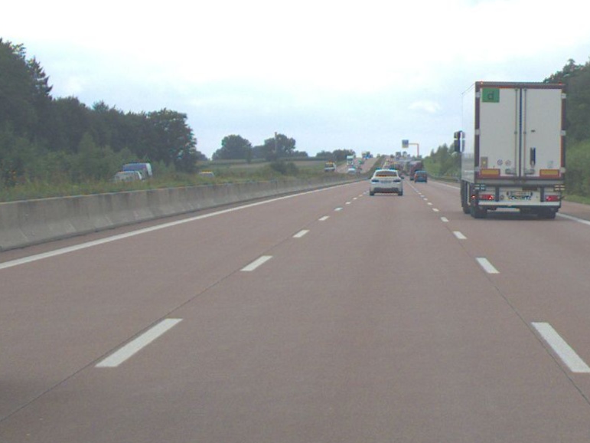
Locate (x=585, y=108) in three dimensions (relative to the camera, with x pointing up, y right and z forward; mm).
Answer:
(3130, 8121, 73149)

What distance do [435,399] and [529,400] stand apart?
2.02 feet

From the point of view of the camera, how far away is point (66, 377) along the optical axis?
1883cm

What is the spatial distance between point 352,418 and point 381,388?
2047 millimetres

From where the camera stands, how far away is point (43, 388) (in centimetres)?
1794

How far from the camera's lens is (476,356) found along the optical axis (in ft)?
68.8

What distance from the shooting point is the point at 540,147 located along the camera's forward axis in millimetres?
73577

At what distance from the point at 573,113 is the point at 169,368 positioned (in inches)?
2155

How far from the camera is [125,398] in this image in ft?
56.1

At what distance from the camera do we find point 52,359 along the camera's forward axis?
20.4m

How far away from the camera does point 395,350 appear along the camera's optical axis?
2163cm

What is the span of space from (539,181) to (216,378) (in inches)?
2182

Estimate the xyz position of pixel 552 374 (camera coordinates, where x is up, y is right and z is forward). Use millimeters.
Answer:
(-1114, 1890, 19200)

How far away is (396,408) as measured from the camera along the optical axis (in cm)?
1651

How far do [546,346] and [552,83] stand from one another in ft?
170

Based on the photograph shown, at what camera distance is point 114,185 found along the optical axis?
202ft

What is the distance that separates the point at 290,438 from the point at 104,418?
5.29ft

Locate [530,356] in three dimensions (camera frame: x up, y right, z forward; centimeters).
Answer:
(-108, 190, 2105)
